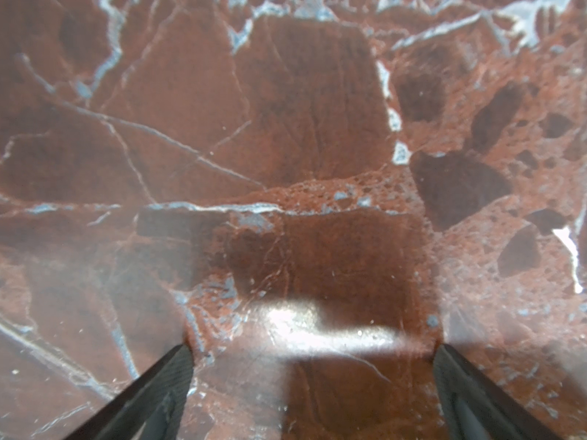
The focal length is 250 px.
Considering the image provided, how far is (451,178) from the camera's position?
0.073 metres

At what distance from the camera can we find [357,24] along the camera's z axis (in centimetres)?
6.5

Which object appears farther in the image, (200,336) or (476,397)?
(200,336)

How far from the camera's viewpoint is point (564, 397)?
0.306 feet

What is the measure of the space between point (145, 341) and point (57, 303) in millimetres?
33

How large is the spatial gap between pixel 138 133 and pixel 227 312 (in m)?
0.063

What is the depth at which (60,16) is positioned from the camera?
71 mm

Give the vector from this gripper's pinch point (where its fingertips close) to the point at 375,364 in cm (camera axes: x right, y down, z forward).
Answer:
(2.5, 0.3, 0.2)

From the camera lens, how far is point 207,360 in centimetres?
10.1

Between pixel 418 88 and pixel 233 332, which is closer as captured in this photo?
pixel 418 88

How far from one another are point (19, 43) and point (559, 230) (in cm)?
17.0

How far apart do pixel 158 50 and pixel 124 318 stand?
8.6 centimetres

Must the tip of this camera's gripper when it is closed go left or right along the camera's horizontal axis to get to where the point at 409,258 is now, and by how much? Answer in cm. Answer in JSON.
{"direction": "right", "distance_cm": 3.3}

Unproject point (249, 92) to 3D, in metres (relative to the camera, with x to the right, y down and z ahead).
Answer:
(-0.012, -0.034, 0.072)

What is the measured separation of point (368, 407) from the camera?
102 mm

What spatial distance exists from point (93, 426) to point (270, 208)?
0.068 meters

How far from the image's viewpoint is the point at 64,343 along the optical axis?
0.340 feet

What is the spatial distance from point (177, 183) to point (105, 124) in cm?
2.5

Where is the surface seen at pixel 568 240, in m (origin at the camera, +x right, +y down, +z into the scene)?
(0.092, 0.006, 0.076)

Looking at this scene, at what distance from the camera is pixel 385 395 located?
0.100m

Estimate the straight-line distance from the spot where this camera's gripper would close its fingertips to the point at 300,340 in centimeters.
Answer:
0.9

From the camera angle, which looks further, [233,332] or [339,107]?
[233,332]

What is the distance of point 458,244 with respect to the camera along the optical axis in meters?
0.079

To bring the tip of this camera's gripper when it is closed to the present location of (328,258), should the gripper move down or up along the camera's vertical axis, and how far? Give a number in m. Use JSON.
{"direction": "up", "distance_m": 0.038}

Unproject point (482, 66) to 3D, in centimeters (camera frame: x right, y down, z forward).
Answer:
(5.3, -4.0, 6.4)
